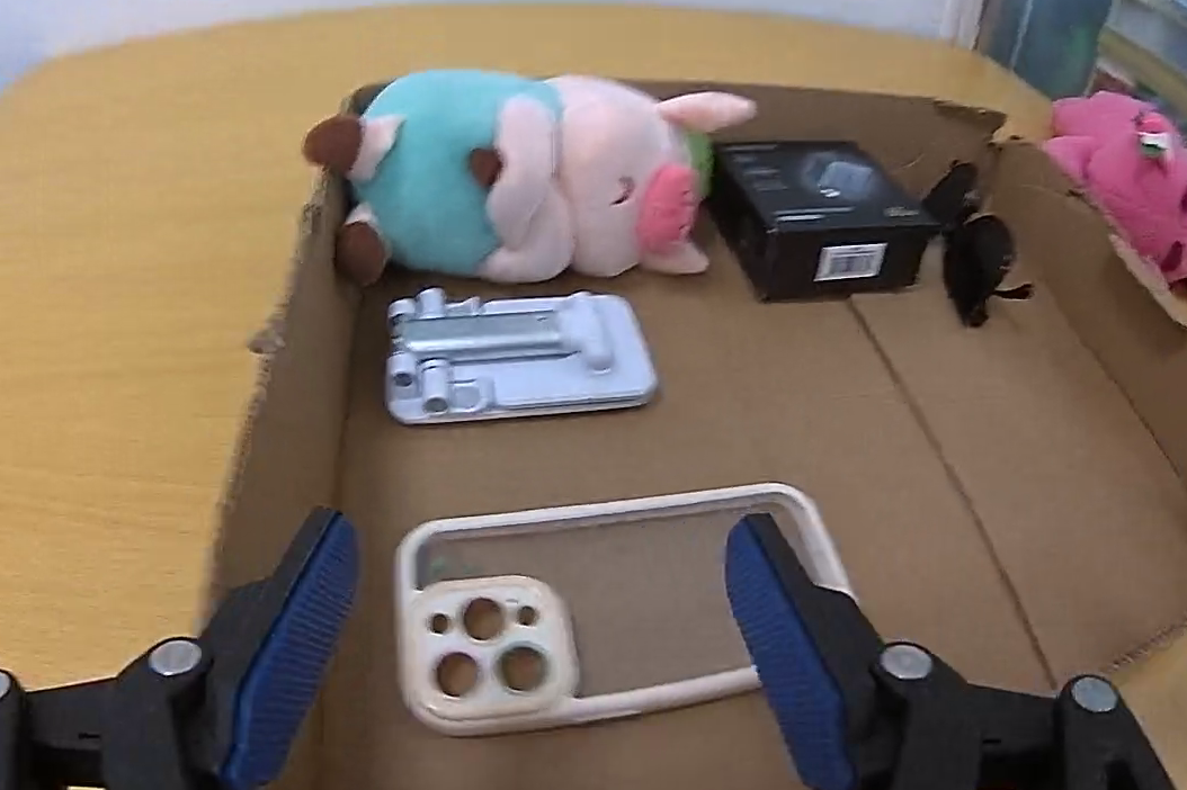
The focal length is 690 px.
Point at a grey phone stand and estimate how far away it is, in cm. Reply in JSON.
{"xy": [519, 355], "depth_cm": 27.6}
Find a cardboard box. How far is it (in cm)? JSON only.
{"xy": [287, 343], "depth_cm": 20.0}
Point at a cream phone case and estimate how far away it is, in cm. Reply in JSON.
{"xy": [601, 608], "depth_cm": 20.8}
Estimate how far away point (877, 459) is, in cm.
25.6
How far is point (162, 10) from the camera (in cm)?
68.4
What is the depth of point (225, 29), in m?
0.69
